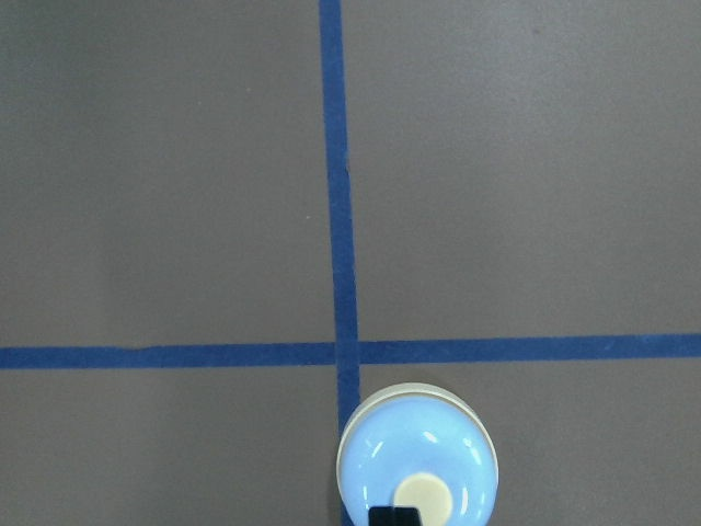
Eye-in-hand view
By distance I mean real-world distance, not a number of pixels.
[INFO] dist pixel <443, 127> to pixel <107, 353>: 18 centimeters.
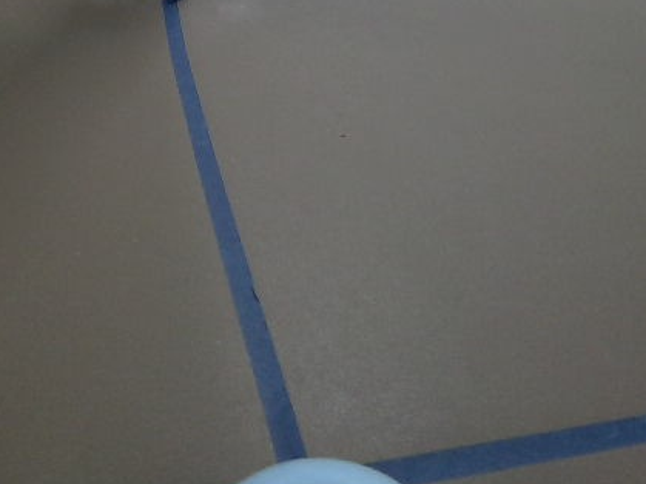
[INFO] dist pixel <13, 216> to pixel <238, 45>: 19 centimeters.
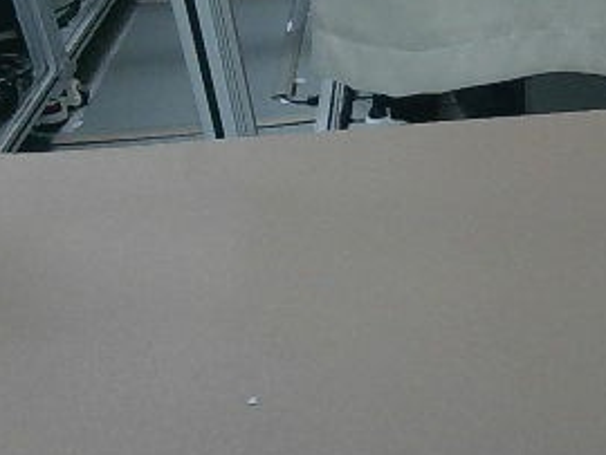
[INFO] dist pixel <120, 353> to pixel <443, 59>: 72 centimeters.
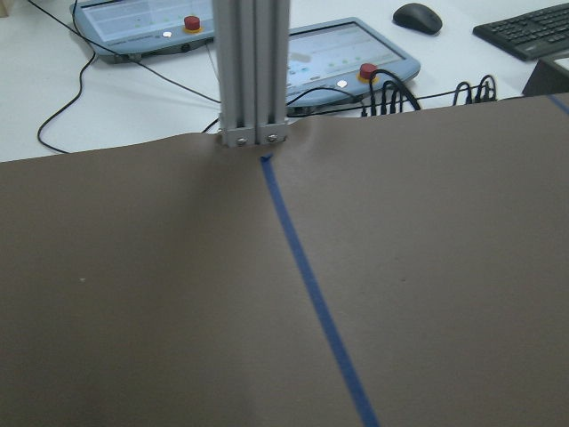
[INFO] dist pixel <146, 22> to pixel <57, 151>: 34 centimeters.
